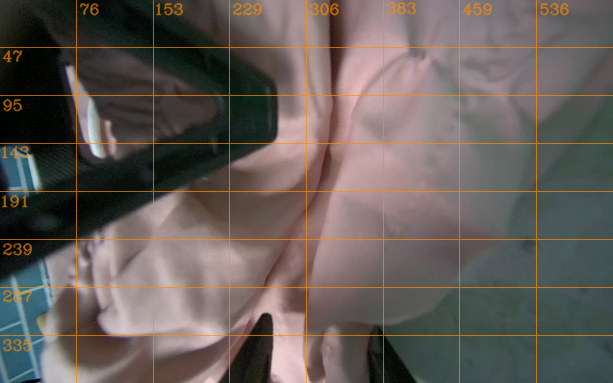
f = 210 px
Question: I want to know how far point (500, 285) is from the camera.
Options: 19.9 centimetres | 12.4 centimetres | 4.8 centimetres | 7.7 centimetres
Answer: 7.7 centimetres

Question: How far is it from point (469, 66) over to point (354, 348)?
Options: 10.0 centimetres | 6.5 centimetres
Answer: 10.0 centimetres

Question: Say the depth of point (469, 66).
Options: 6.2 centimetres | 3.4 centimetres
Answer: 6.2 centimetres

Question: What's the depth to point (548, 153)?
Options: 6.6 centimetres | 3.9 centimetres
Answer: 6.6 centimetres

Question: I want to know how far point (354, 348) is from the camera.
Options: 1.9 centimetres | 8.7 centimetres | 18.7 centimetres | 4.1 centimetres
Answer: 8.7 centimetres

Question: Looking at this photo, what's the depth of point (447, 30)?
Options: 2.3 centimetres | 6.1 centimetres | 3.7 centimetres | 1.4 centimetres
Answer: 6.1 centimetres

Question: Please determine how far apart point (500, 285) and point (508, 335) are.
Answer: 1.7 centimetres

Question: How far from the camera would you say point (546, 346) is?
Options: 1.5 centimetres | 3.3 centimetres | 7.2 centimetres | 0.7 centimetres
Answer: 7.2 centimetres

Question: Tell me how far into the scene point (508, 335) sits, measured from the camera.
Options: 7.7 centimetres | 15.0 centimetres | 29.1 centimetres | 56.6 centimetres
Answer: 7.7 centimetres

